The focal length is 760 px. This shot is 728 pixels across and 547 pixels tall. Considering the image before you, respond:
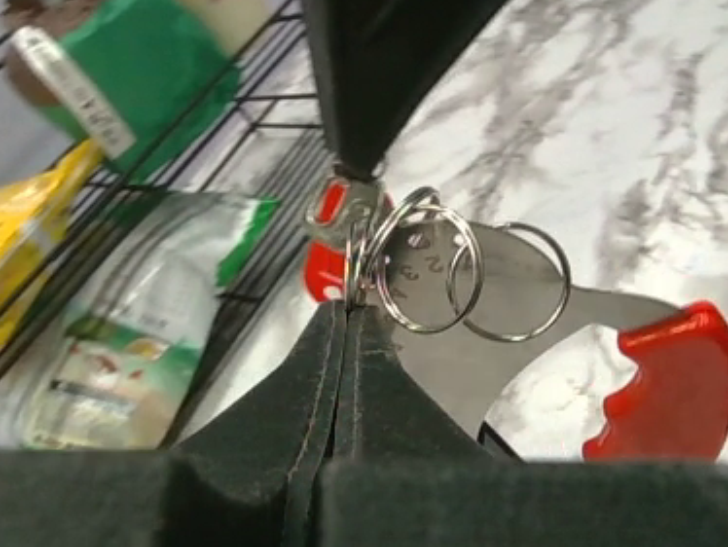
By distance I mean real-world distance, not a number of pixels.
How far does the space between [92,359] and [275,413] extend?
45.6 centimetres

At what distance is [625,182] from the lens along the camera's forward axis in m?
0.53

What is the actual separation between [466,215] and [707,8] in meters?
0.28

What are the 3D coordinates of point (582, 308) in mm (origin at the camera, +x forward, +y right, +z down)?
(141, 40, 6)

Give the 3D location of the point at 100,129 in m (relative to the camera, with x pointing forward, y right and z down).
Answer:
(0.499, -0.173, -0.095)

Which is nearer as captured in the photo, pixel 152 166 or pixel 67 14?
pixel 67 14

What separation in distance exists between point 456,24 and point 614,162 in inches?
14.94

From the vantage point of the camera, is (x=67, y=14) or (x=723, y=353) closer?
(x=723, y=353)

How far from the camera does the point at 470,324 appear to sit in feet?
0.46

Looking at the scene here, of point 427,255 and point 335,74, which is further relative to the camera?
point 335,74

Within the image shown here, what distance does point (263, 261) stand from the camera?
65.1cm

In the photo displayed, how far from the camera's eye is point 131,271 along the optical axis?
1.789 feet

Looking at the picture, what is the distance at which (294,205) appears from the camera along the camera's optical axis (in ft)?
2.30

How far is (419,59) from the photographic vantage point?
0.20 m

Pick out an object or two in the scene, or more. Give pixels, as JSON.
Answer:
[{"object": "keyring", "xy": [411, 269]}]

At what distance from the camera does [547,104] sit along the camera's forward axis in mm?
632

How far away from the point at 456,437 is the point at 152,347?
18.79 inches

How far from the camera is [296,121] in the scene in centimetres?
81.4
